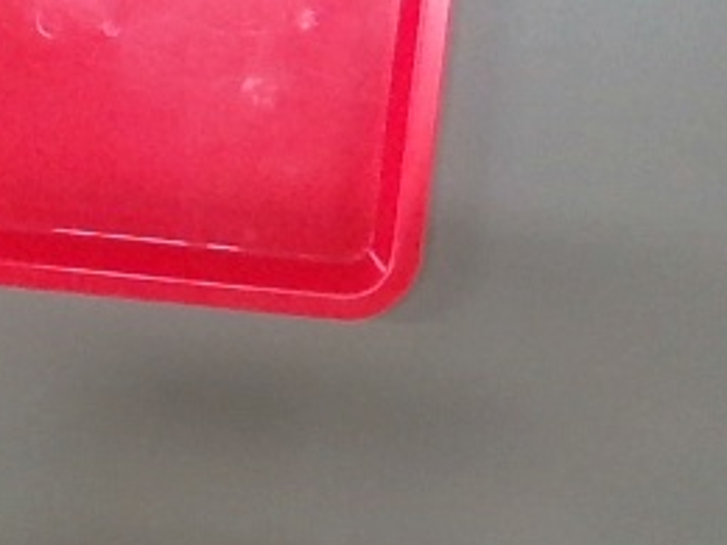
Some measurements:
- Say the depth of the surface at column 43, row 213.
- 22.0 inches
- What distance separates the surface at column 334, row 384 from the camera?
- 23.2 inches
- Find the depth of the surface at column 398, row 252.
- 21.4 inches
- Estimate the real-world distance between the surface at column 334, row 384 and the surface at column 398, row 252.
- 3.6 inches
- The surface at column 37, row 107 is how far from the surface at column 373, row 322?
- 8.2 inches
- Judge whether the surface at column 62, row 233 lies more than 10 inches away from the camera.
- yes
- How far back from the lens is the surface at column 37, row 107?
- 21.5 inches
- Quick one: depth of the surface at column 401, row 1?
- 21.3 inches
